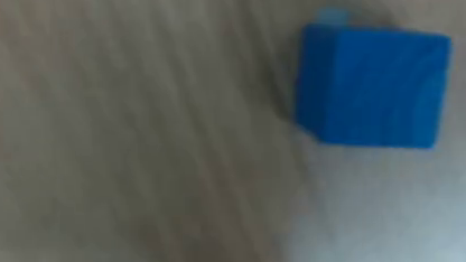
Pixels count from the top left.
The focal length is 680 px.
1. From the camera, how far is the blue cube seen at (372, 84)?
roughly 147mm
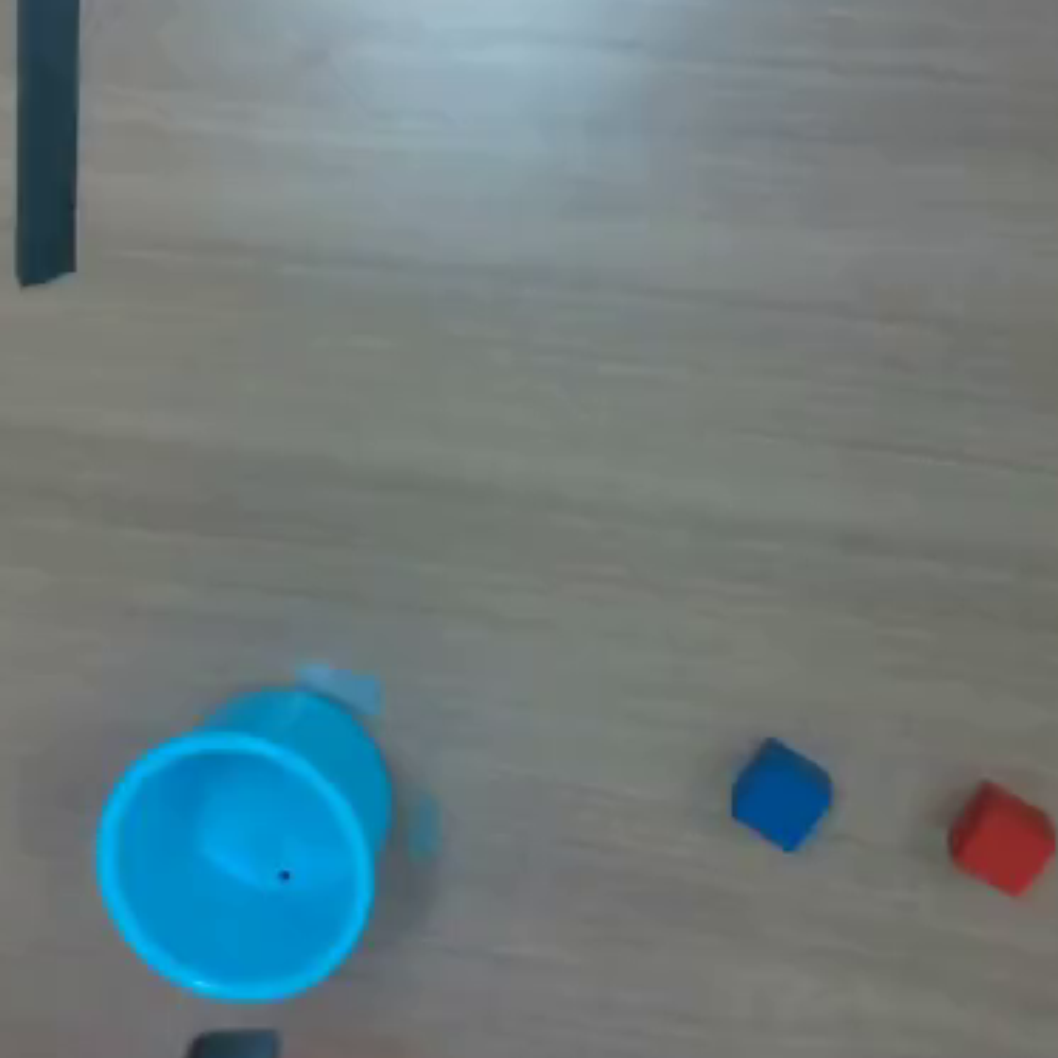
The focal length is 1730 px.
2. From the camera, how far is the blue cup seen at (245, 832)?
roughly 673mm
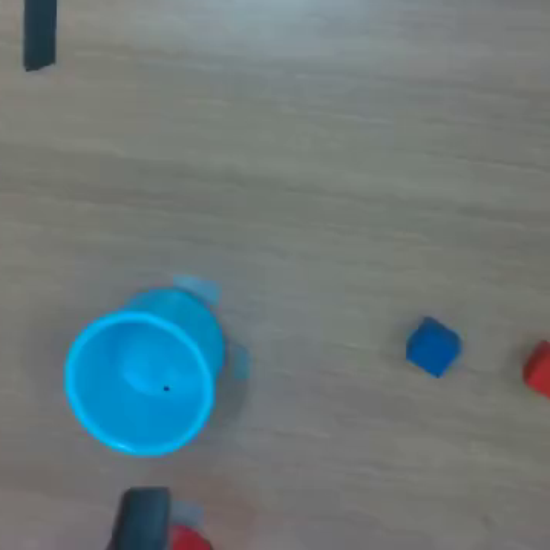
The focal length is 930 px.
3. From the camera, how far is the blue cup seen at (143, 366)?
roughly 676mm
